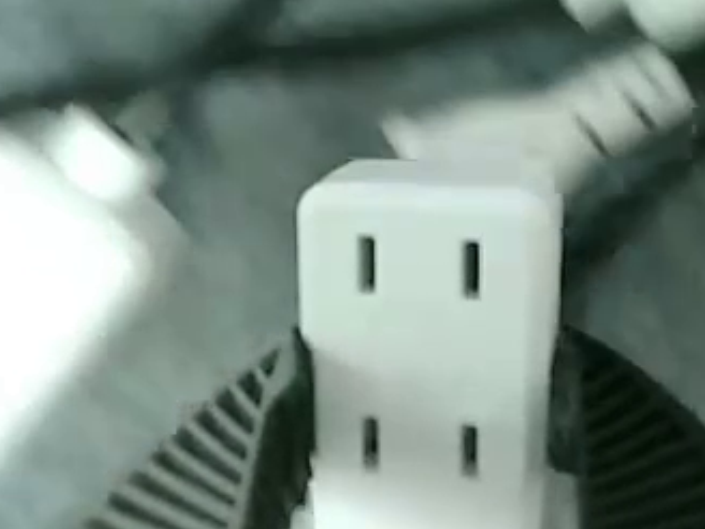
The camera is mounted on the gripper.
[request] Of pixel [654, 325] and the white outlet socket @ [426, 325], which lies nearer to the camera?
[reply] The white outlet socket @ [426, 325] is closer to the camera.
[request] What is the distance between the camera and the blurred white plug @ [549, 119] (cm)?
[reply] I'd say 12.8 centimetres.
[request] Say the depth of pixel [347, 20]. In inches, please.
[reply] Maybe 5.1 inches.
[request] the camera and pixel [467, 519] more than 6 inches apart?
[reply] no
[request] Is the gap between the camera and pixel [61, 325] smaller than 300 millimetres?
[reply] yes
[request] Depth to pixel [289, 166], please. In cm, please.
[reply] I'd estimate 13.0 centimetres.
